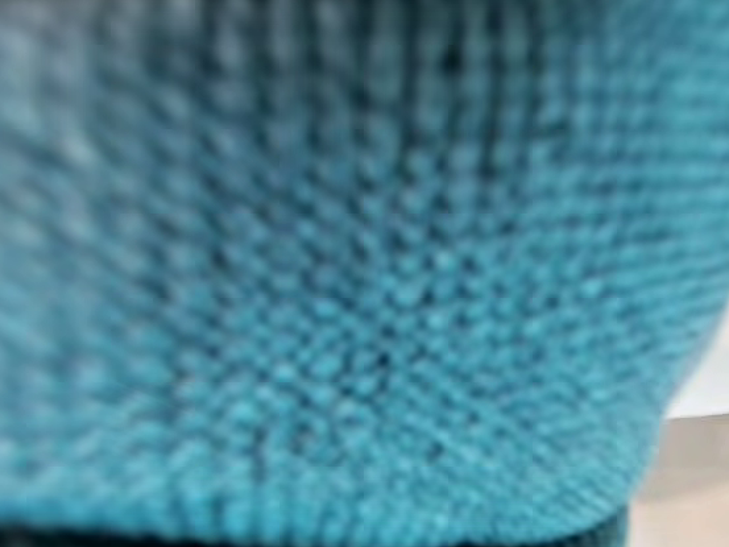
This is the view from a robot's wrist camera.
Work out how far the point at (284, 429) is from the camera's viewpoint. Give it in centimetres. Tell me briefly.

Roughly 5.3cm from the viewpoint.

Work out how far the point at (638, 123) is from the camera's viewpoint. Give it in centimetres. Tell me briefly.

Roughly 5.7cm from the viewpoint.

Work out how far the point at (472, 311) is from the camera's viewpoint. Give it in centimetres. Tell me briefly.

Roughly 5.6cm from the viewpoint.

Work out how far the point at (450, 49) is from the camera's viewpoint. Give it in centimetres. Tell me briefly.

Roughly 4.7cm from the viewpoint.

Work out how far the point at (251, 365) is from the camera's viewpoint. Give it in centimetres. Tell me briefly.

Roughly 5.1cm from the viewpoint.

